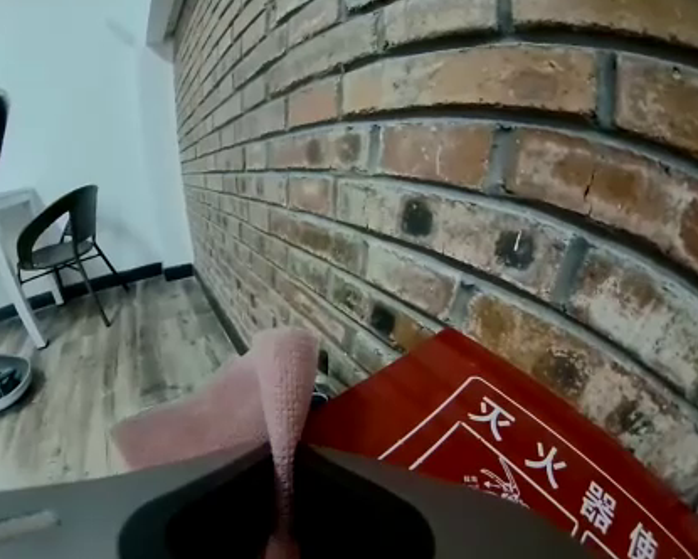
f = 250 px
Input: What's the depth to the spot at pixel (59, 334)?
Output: About 750 millimetres
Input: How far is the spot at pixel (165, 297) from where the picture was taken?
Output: About 1188 millimetres
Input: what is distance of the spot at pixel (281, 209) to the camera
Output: About 420 millimetres
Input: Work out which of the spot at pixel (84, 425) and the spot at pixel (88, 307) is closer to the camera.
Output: The spot at pixel (84, 425)
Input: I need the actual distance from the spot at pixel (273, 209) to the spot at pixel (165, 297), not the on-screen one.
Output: About 1178 millimetres
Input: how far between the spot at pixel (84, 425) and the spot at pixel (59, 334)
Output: About 751 millimetres
